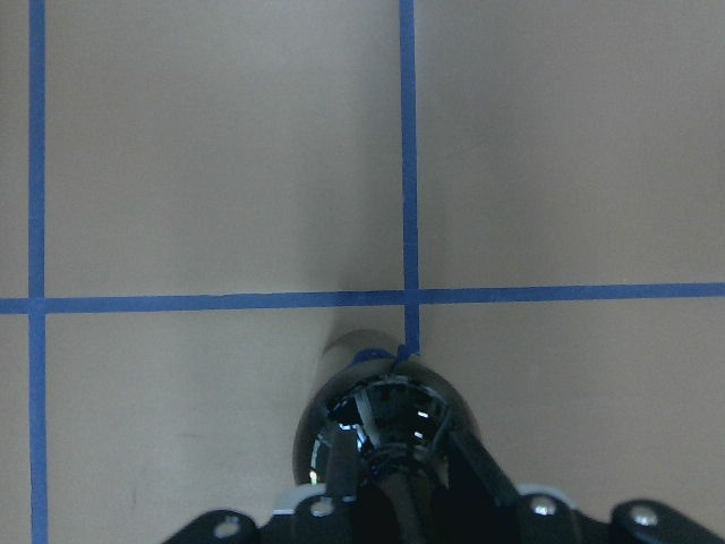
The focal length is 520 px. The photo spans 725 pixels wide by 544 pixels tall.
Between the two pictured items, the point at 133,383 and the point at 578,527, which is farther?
the point at 133,383

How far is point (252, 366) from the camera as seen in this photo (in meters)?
0.343

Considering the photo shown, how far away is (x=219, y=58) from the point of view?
1.132 ft

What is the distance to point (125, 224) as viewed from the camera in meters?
0.338

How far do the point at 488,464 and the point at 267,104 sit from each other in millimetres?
283

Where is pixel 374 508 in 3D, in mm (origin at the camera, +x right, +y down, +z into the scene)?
(2, 62, 136)

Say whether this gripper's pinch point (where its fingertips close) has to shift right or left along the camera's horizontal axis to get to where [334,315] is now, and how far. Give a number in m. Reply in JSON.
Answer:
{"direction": "left", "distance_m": 0.034}

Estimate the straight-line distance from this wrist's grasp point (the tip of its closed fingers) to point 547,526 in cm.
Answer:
6.0

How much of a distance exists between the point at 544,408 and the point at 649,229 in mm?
145

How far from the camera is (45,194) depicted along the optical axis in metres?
0.335

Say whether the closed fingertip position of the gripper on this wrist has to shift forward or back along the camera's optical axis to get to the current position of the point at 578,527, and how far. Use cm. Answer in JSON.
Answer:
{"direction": "back", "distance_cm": 5.2}

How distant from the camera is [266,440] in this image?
0.343m

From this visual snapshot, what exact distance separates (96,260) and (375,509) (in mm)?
276

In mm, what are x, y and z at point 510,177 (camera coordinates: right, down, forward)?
(98, -64, 359)

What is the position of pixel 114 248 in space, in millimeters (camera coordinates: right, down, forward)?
(-163, -14, 338)

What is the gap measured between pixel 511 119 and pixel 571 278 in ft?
0.383

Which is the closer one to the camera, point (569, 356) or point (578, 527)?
point (578, 527)

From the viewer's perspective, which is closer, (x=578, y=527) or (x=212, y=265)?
(x=578, y=527)

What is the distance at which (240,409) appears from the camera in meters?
0.342

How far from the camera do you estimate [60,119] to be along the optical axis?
1.104ft

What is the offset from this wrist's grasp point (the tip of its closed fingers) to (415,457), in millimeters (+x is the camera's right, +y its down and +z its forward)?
(3, -1, 2)

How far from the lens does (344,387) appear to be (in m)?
0.190

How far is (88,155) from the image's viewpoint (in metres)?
0.337

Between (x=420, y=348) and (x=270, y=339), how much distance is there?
0.100 metres

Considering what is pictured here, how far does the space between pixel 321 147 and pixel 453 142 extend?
0.295ft
